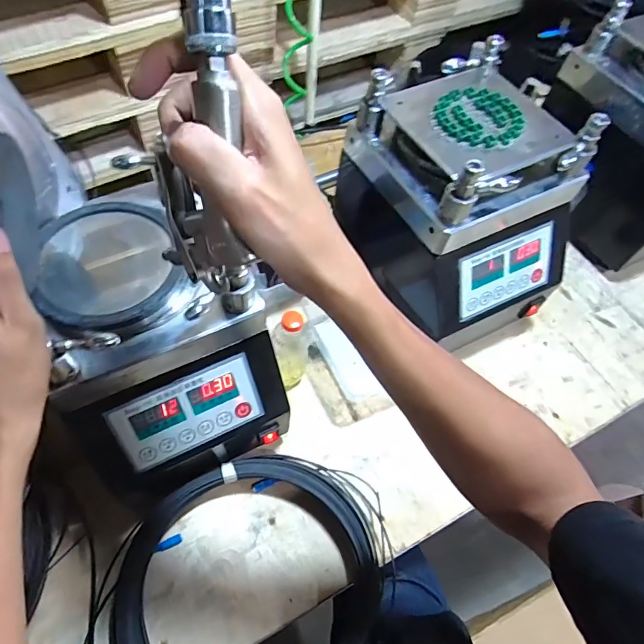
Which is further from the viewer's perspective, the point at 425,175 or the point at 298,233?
the point at 425,175

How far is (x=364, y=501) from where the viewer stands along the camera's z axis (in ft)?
1.800

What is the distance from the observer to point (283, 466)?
1.768ft

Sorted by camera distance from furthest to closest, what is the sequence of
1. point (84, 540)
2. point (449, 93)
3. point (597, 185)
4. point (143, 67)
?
point (597, 185) → point (449, 93) → point (84, 540) → point (143, 67)

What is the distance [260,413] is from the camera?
0.494 metres

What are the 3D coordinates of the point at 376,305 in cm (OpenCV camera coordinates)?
(3.0, -0.8, 25.8)

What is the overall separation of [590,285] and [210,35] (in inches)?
31.19

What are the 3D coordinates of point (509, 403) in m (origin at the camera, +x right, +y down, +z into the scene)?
(0.130, 0.059, 0.318)

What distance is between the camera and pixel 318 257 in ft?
0.783

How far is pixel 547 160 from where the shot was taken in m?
0.578

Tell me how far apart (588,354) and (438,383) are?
0.563 m

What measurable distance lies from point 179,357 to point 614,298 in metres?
0.739

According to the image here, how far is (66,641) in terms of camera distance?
44.6 centimetres

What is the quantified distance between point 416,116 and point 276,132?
0.386 m

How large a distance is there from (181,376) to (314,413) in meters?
0.248

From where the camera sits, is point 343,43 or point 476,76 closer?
point 476,76

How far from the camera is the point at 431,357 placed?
28.8 cm

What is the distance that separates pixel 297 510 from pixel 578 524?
0.352 meters

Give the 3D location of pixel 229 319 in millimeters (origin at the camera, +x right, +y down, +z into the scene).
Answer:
(-91, -1, 426)

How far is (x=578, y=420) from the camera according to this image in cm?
66.2

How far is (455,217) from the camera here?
20.22 inches

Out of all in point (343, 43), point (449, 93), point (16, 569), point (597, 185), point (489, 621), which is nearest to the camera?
point (16, 569)

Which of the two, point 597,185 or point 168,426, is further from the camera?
point 597,185
